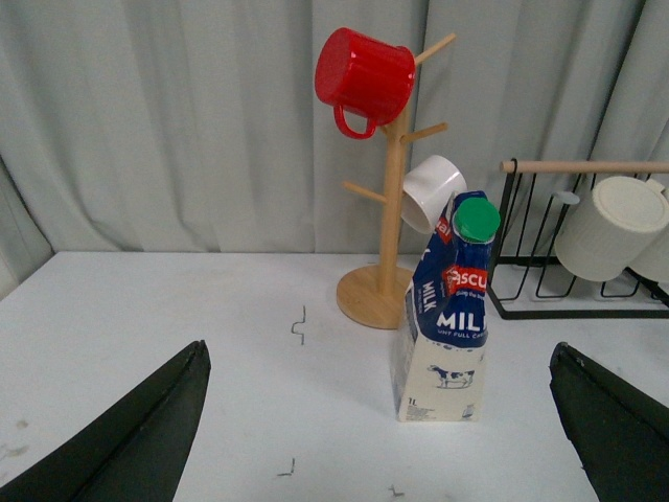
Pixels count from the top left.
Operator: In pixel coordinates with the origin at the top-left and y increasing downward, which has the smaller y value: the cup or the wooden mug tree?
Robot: the cup
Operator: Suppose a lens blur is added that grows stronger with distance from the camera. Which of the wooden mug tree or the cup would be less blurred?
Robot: the cup
